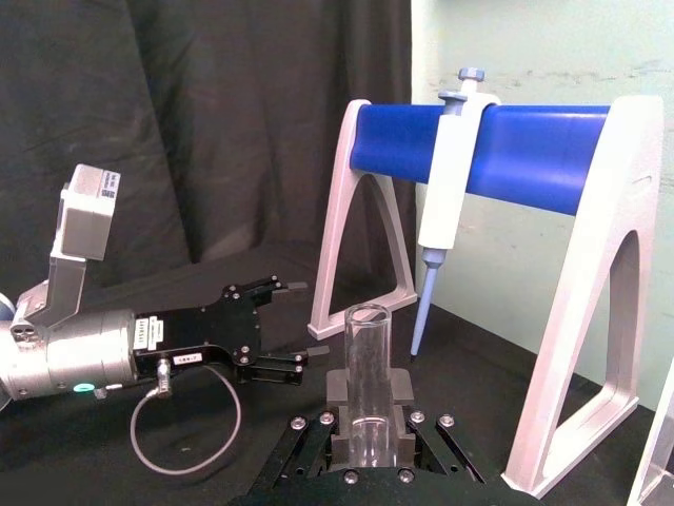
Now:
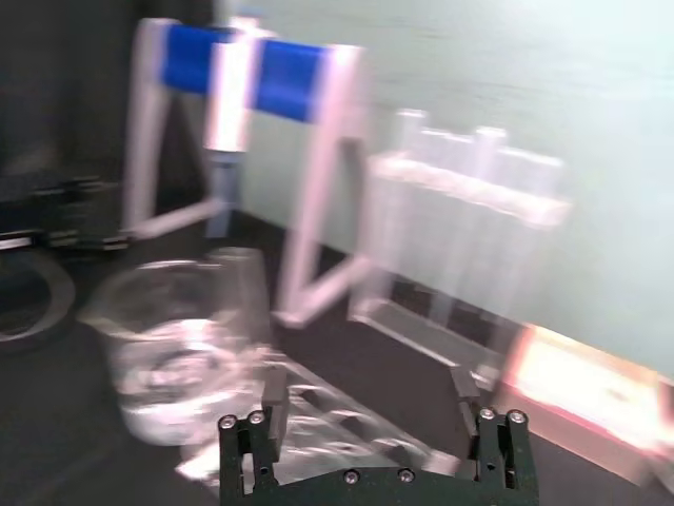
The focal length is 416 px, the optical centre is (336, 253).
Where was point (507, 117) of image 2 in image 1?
out of view
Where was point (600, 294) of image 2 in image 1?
out of view
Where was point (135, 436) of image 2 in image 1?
out of view
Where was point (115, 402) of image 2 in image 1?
out of view
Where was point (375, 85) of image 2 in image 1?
hidden
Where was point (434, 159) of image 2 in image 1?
out of view
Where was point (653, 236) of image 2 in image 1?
out of view
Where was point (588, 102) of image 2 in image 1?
out of view
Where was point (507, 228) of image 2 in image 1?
out of view
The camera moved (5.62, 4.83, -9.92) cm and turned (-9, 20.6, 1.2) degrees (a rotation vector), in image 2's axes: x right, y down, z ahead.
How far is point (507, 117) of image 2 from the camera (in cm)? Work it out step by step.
Same point in image 1: out of view, so can't triangulate
Depth ≈ 68.9 cm
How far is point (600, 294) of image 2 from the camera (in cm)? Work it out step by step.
Same point in image 1: out of view, so can't triangulate
Depth ≈ 71.5 cm
